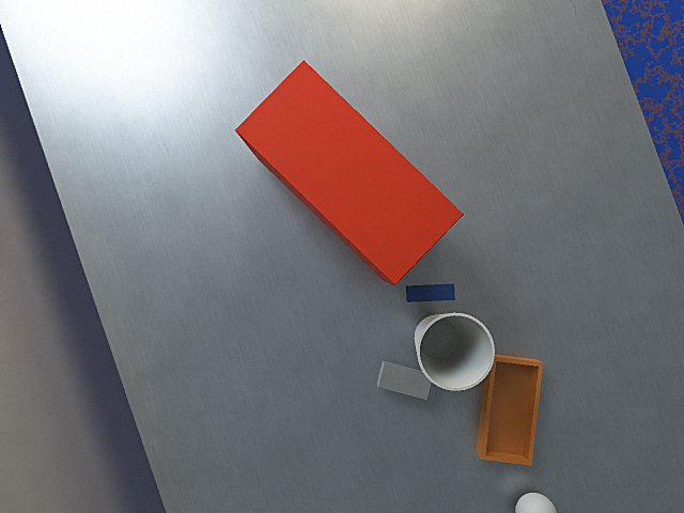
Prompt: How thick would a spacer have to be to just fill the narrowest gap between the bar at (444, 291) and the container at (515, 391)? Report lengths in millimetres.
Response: approx. 85 millimetres

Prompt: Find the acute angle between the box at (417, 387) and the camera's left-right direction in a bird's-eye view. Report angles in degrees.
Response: approx. 15 degrees

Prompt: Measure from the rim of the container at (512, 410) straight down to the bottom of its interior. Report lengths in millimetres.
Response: approx. 18 millimetres

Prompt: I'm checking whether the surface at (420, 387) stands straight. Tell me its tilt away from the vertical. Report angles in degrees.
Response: approx. 90 degrees

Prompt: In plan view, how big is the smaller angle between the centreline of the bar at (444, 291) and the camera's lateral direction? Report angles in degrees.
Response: approx. 3 degrees

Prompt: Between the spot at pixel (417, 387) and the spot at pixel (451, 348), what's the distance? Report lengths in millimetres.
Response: approx. 70 millimetres

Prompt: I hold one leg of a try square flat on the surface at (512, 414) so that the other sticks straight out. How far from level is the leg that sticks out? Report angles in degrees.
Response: approx. 90 degrees

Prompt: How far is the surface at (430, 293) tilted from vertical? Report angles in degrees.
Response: approx. 90 degrees

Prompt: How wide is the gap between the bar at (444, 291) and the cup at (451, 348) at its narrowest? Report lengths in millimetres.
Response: approx. 18 millimetres

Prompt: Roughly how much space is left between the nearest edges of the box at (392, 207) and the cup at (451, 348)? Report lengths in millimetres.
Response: approx. 60 millimetres

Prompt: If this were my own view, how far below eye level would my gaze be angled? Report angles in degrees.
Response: approx. 89 degrees

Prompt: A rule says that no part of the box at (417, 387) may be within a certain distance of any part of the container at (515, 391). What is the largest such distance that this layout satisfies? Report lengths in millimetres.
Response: approx. 72 millimetres

